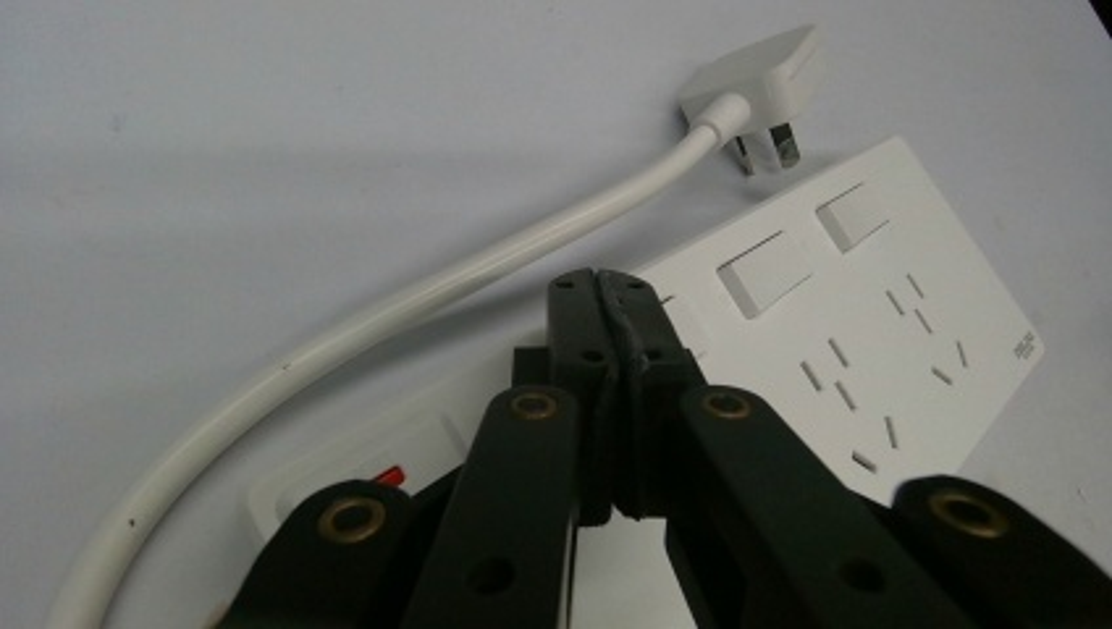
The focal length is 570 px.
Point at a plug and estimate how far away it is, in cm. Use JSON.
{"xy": [769, 72], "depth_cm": 15.2}
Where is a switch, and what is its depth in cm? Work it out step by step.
Location: (767, 271)
Edges: (751, 250), (780, 294)
Span in pixels = √((780 − 751)² + (294 − 250)²) = 53 px
Physical span ≈ 1.3 cm
Depth = focal length × physical span / span in pixels = 570 × 1.3 / 53 = 14.0 cm
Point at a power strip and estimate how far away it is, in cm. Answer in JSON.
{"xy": [840, 305], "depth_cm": 14.5}
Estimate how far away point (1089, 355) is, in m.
0.240
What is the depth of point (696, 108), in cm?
17.1
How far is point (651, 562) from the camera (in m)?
0.091
